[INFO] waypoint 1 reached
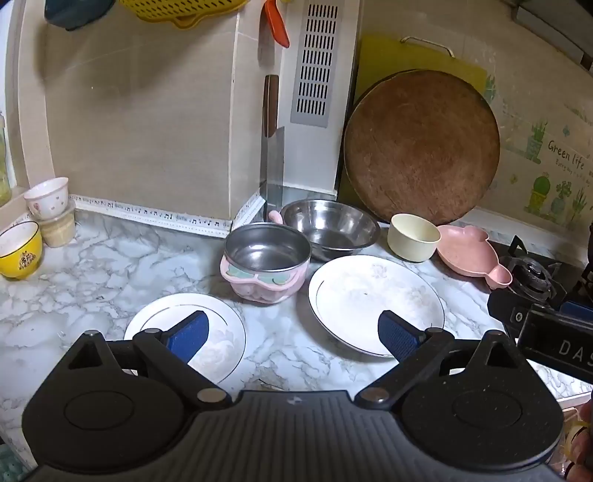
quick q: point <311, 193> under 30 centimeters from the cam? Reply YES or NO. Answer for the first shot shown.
NO.
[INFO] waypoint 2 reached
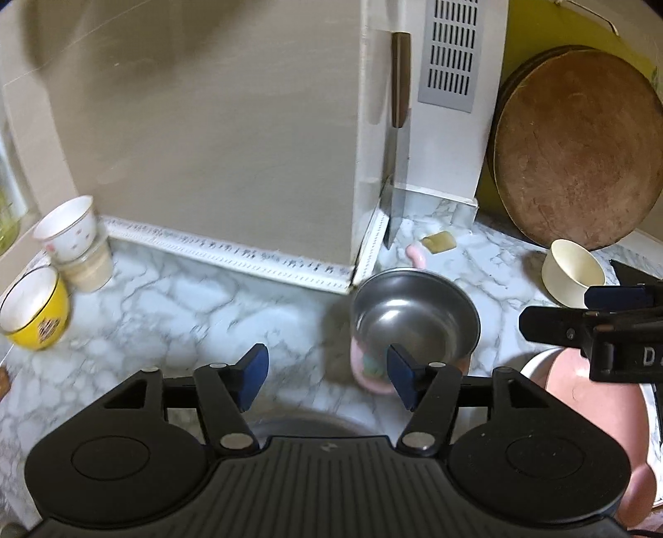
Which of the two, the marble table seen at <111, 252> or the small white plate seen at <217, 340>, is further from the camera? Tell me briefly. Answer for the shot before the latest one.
My answer is the marble table.
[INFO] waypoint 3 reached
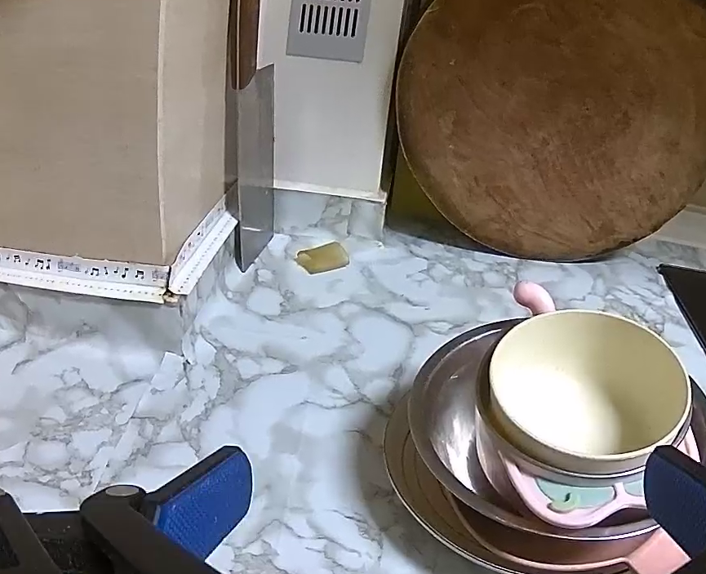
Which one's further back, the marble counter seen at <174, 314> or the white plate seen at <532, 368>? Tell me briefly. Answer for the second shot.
The marble counter is deeper.
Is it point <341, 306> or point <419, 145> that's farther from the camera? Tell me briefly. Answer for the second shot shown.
Farther: point <419, 145>
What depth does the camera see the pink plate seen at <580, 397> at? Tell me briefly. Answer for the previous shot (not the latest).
It's 24.5 centimeters away.
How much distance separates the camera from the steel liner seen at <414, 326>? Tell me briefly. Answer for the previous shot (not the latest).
Maybe 32.4 centimeters.
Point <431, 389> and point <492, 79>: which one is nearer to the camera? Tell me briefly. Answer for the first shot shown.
Point <431, 389>, I think.
